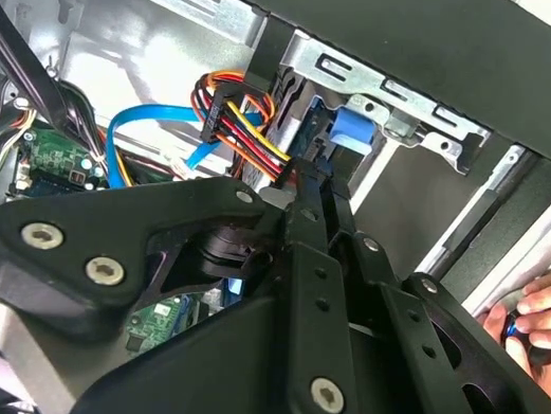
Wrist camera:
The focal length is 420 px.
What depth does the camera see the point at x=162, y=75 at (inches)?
12.0
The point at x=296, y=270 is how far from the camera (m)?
0.089
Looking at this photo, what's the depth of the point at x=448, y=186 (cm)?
20.5
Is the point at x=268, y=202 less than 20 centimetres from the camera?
yes
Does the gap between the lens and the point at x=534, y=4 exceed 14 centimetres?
yes
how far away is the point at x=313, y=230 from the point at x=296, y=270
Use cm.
2.7
